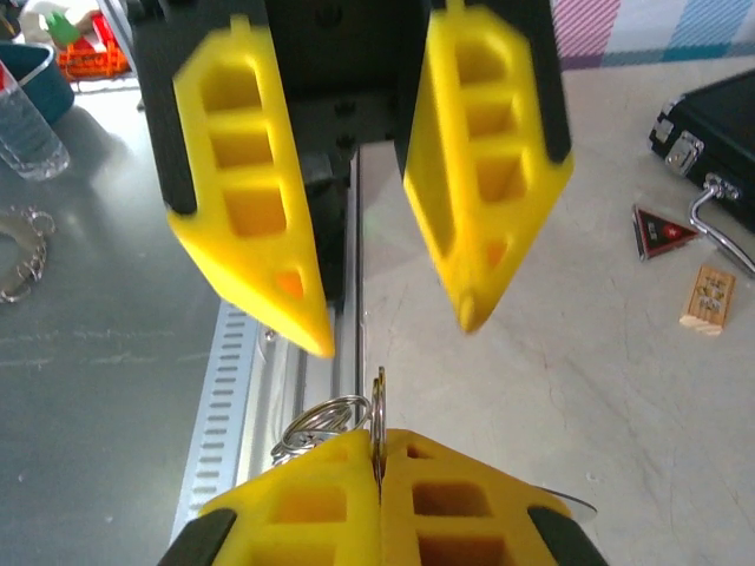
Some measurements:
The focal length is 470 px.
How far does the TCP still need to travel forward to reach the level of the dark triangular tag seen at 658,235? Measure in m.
0.349 m along the approach axis.
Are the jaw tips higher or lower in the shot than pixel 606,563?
In the shot, the jaw tips appear higher than pixel 606,563.
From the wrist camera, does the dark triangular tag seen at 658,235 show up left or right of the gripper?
Hmm, right.
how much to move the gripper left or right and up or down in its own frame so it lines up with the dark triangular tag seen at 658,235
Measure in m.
You'd move 0.271 m right and 0.079 m down.
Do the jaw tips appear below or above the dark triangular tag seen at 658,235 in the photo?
The jaw tips appear below the dark triangular tag seen at 658,235 in the photo.
